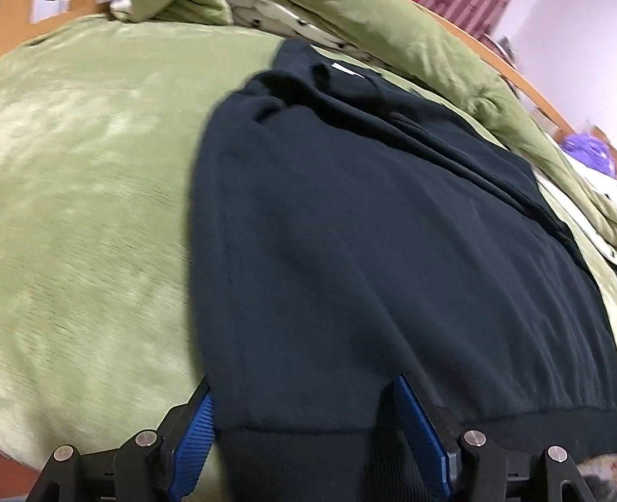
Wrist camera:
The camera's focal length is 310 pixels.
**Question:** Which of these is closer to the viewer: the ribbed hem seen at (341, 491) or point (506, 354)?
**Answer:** ribbed hem seen at (341, 491)

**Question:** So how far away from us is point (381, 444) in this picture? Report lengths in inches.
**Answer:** 3.7

